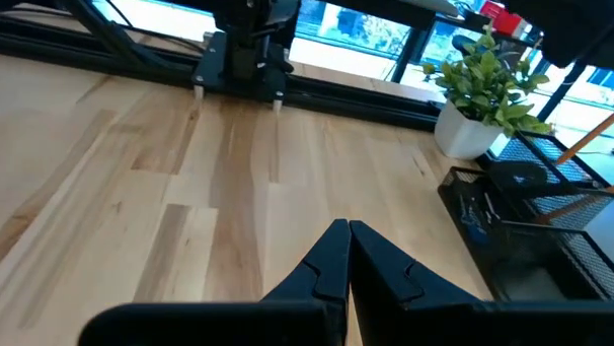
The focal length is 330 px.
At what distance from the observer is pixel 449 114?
469mm

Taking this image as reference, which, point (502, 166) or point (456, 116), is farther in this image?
point (456, 116)

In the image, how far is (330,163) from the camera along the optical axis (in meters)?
0.403

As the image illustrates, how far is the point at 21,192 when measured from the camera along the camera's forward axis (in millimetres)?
274

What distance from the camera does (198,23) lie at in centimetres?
66.5

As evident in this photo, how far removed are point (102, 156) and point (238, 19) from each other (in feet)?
0.721

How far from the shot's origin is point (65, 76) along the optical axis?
416mm

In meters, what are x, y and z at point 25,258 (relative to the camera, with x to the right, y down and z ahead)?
(-0.194, 0.059, 0.234)

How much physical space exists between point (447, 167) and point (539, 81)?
0.166m

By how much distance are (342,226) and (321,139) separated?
13.63 inches

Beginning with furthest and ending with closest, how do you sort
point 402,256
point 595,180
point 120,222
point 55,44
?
1. point 55,44
2. point 595,180
3. point 120,222
4. point 402,256

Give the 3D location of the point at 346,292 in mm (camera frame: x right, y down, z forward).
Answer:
(8, 23, 62)

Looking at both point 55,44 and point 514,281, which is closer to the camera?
point 514,281

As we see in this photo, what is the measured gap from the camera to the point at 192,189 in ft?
1.046

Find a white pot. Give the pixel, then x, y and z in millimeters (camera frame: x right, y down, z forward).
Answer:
[463, 133], at (217, -55, 446)

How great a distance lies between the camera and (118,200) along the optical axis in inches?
11.37

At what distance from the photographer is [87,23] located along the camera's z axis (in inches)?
15.83

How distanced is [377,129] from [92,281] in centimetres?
39.5
